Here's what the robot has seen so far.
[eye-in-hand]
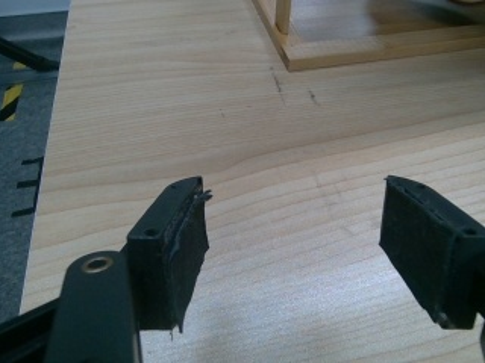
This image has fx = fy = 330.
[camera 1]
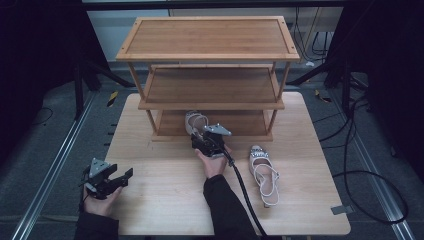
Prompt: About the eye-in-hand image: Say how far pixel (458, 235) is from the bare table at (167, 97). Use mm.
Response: 196 mm

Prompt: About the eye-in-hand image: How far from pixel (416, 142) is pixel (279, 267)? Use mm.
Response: 119 mm

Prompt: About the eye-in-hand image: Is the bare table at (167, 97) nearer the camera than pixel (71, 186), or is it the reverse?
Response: pixel (71, 186)

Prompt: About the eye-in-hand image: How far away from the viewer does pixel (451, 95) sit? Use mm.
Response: 223 mm

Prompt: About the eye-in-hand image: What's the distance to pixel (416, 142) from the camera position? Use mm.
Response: 197 mm

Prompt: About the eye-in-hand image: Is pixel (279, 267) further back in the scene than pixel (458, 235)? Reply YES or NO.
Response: YES

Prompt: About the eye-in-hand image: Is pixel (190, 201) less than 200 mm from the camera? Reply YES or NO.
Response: YES

